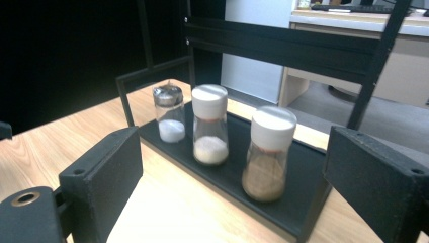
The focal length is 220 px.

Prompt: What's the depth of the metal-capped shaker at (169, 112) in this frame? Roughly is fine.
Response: 426 mm

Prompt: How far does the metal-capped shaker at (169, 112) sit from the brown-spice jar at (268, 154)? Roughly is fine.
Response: 218 mm

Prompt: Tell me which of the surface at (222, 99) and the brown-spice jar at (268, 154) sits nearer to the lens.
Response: the brown-spice jar at (268, 154)

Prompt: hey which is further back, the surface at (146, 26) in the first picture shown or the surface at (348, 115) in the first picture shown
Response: the surface at (348, 115) in the first picture shown

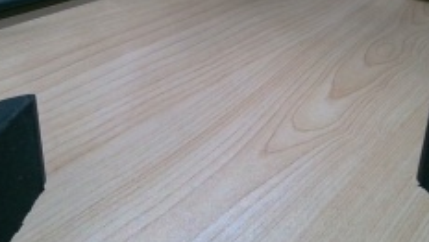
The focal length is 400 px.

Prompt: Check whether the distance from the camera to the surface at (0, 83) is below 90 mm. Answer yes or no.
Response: no

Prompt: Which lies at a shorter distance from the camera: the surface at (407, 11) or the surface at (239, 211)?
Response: the surface at (239, 211)

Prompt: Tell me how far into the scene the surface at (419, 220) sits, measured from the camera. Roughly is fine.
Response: 216 mm

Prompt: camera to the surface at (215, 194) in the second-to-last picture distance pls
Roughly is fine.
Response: 371 mm

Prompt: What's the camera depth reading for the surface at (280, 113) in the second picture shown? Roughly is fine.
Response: 258 mm

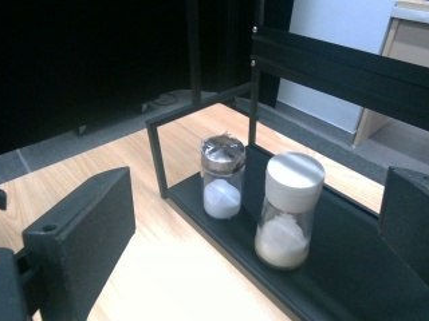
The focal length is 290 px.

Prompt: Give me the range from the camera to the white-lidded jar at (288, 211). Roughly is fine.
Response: 284 mm

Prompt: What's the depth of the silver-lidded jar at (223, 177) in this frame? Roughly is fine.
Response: 366 mm

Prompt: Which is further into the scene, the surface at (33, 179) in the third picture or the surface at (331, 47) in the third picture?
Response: the surface at (33, 179) in the third picture

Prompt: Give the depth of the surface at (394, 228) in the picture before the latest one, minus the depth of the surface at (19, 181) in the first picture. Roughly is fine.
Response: -180 mm

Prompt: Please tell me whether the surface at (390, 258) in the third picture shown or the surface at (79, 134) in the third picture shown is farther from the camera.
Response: the surface at (79, 134) in the third picture shown

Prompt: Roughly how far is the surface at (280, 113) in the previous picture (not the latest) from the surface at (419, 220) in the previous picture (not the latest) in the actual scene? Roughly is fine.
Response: 93 mm

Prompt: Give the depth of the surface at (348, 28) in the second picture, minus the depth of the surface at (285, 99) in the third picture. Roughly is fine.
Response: -1595 mm

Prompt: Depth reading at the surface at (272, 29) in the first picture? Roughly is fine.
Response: 373 mm

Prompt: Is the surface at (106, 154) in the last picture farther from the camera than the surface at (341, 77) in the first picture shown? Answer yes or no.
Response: yes

